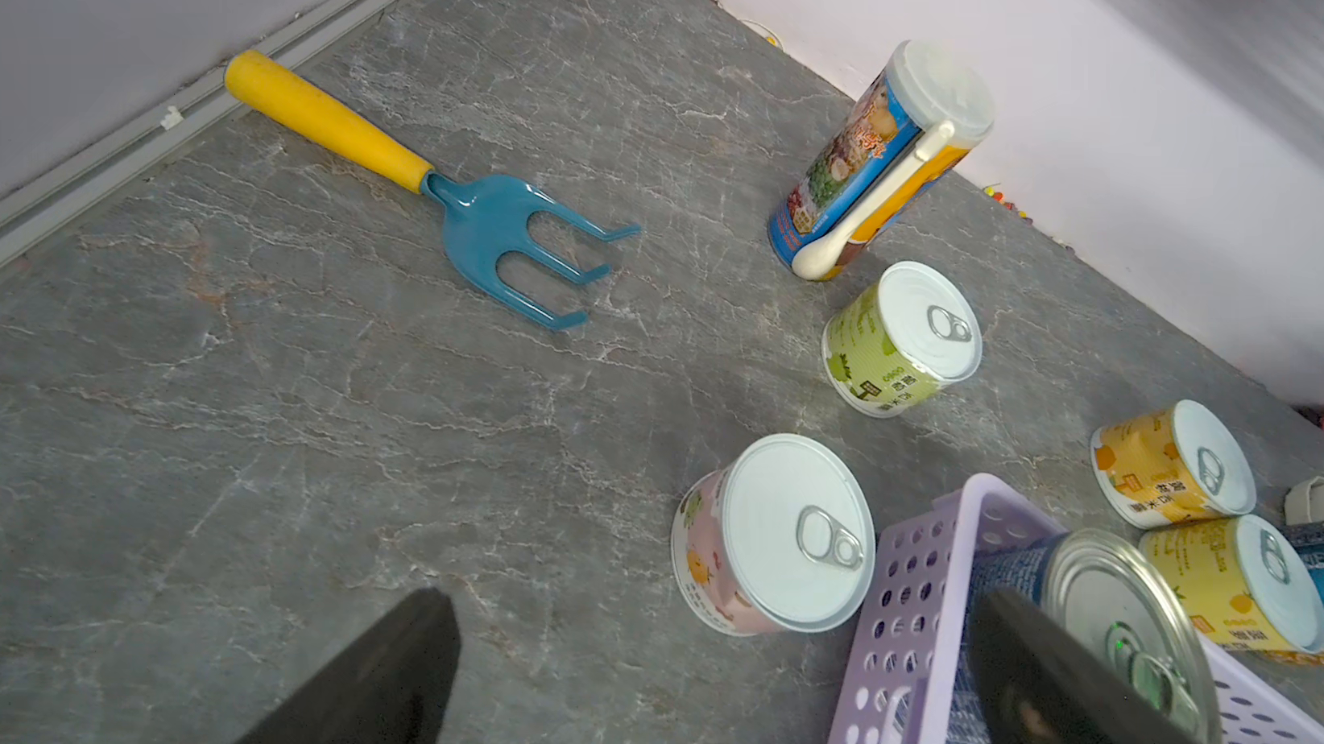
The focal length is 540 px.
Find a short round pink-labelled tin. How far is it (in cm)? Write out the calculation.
Pixel: (775, 525)
Endpoints: (671, 540), (873, 528)
Size in the image = sqrt((873 - 671)^2 + (540 - 528)^2) = 202 px
True size: about 9.4 cm
Depth = focal length * true size / size in the image = 540 * 9.4 / 202 = 25.1 cm
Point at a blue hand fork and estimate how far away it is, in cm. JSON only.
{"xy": [490, 206], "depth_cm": 30.2}
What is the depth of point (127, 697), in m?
0.181
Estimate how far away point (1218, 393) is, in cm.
54.4
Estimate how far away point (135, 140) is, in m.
0.295
